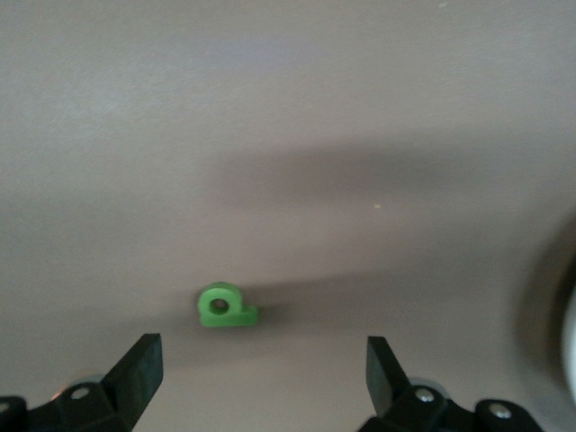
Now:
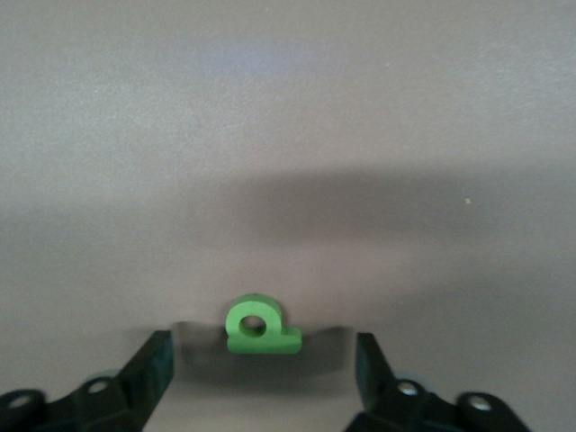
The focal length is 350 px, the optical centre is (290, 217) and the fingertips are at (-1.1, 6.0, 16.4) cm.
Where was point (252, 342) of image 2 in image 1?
[219, 318]
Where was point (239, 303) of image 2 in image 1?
[208, 290]
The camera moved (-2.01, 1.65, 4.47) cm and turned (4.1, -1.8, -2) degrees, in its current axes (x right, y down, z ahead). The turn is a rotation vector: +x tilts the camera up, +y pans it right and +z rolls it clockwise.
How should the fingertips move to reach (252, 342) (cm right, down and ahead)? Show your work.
Match in image 1: (219, 318)
Lens distortion: small
Corrected for the turn = (219, 318) rotated by (-4.1, 1.8, 2) degrees = (225, 343)
Parallax in x = 225 - 252 = -27 px
Pixels from centre = 225 - 290 = -65 px
Depth = (focal length · move right - pixels from centre · move ahead) / parallax = (350 · (-2.01) - (-65) · 4.47) / (-27) = (-703.5 - (-290.55)) / (-27) = -412.95 / (-27) = 15.3 cm
Right of the camera = (x - centre x) · depth / focal length = (252 - 290) · 15.3 / 350 = -1.7 cm
Down from the camera = (y - centre y) · depth / focal length = (342 - 217) · 15.3 / 350 = 5.5 cm
Offset = (right, down, depth) - fingertips = (-1.7, 5.5, 15.3) - (-1.1, 6.0, 16.4) = (-0.6, -0.5, -1.1) cm
Between the fingers? yes
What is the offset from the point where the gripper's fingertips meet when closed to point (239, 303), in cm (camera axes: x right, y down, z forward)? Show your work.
Match in image 1: (208, 290)
Lens distortion: small
Corrected for the turn = (208, 290) rotated by (-4.1, 1.8, 2) degrees = (215, 313)
Parallax in x = 215 - 239 = -24 px
Pixels from centre = 215 - 290 = -75 px
Depth = (focal length · move right - pixels from centre · move ahead) / parallax = (350 · (-2.01) - (-75) · 4.47) / (-24) = (-703.5 - (-335.25)) / (-24) = -368.25 / (-24) = 15.3 cm
Right of the camera = (x - centre x) · depth / focal length = (239 - 290) · 15.3 / 350 = -2.2 cm
Down from the camera = (y - centre y) · depth / focal length = (303 - 217) · 15.3 / 350 = 3.8 cm
Offset = (right, down, depth) - fingertips = (-2.2, 3.8, 15.3) - (-1.1, 6.0, 16.4) = (-1.1, -2.2, -1.1) cm
Between the fingers? no
